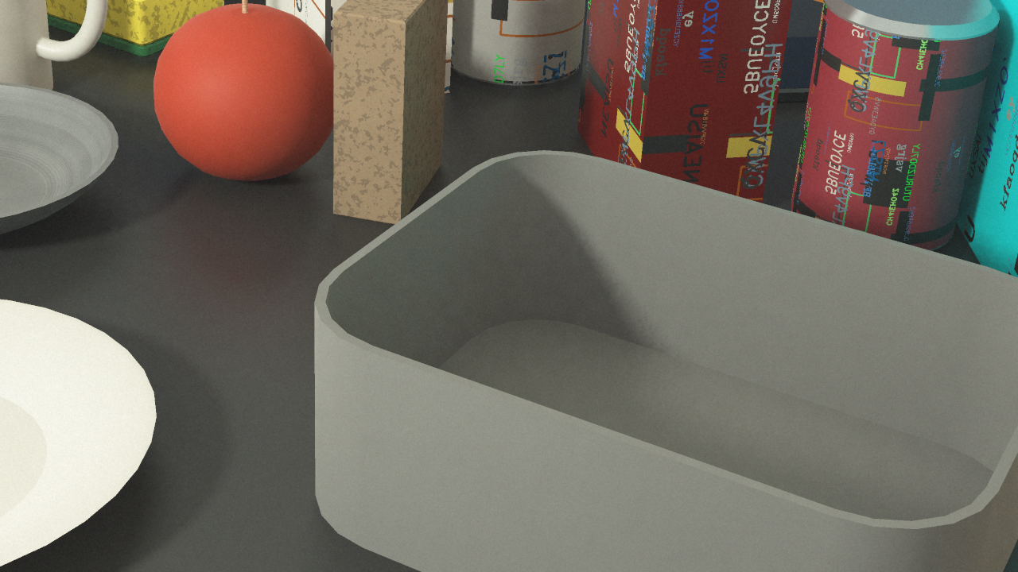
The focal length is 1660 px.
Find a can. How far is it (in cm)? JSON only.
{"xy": [894, 115], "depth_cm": 69.4}
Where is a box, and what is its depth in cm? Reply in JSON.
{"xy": [387, 105], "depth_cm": 70.6}
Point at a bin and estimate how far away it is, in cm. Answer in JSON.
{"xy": [671, 365], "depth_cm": 64.2}
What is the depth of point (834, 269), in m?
0.596
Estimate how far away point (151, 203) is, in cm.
73.9
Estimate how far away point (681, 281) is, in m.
0.631
